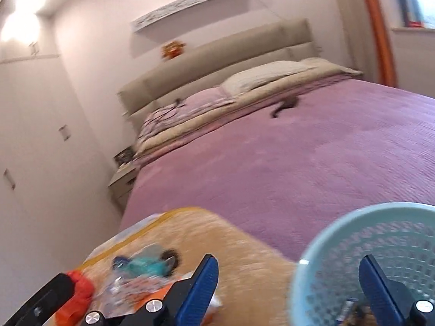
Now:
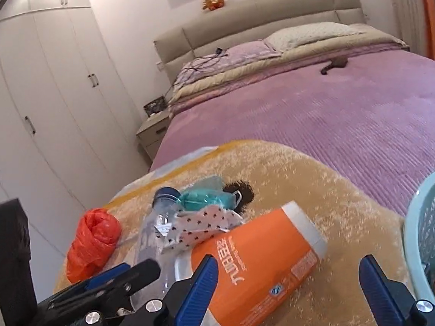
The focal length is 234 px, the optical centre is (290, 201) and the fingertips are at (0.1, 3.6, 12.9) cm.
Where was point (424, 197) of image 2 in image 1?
[317, 249]
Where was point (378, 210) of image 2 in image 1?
[270, 268]
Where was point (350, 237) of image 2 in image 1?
[241, 294]
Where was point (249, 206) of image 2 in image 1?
[176, 270]
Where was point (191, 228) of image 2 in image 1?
[131, 291]
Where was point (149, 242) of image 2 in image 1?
[109, 300]
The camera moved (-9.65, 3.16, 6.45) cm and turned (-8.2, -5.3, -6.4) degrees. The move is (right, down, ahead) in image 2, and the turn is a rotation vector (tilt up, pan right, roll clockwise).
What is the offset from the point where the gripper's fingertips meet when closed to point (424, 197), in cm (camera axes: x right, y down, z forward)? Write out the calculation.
Same point in image 1: (317, 249)
Lens distortion: too large to triangulate
Depth by eye ≈ 23.3 cm
Right of the camera ≈ 15.0 cm
Down from the camera ≈ -0.5 cm
Offset = (right, down, depth) - fingertips = (15.0, -0.5, 23.3) - (0.1, 3.6, 12.9) = (14.9, -4.1, 10.4) cm
If I closed now, would that point be between the fingertips? no
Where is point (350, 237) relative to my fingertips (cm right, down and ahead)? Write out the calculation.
Same point in image 1: (241, 294)
Lens distortion: too large to triangulate
Depth by eye ≈ 20.3 cm
Right of the camera = (x - centre x) · depth / focal length = (350 - 290) · 20.3 / 234 = 5.2 cm
Down from the camera = (y - centre y) · depth / focal length = (237 - 201) · 20.3 / 234 = 3.1 cm
Offset = (right, down, depth) - fingertips = (5.2, 3.1, 20.3) - (0.1, 3.6, 12.9) = (5.1, -0.5, 7.4) cm
If I closed now, would that point be between the fingertips? no
